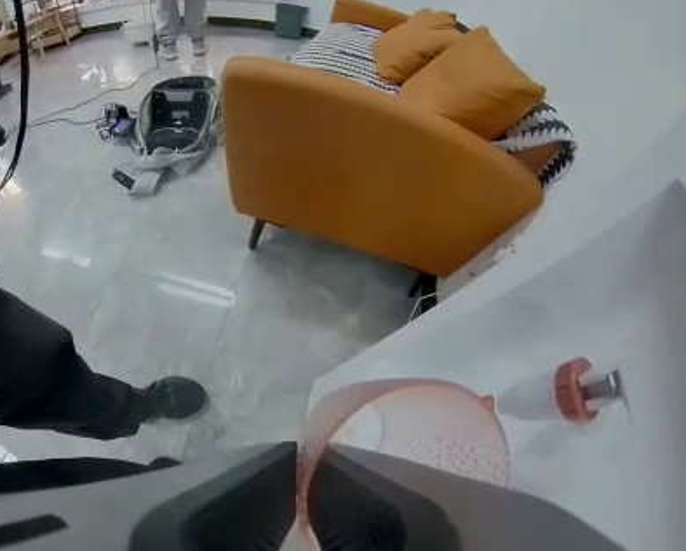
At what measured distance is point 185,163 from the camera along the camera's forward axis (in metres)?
0.88

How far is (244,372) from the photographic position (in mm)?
659

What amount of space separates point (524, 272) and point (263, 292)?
2.383 ft

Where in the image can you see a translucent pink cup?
[423,422]

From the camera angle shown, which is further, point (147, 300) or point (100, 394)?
point (147, 300)

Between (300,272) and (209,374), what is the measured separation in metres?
0.42

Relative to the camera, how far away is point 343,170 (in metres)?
0.54

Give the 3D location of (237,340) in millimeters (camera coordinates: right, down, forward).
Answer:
(-299, 184, 692)

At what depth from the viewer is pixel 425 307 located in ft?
2.79

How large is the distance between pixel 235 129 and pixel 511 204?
0.60 meters

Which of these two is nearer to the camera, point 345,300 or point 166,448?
point 166,448

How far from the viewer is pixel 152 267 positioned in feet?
2.31

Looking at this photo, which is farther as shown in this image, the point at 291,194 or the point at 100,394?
the point at 291,194

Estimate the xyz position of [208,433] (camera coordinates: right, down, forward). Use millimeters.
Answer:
(-349, 411, 557)

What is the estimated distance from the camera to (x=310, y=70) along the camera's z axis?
422 mm

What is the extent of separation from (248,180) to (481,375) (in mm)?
602

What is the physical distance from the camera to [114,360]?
0.55 metres

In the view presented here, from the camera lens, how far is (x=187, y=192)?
0.86 metres
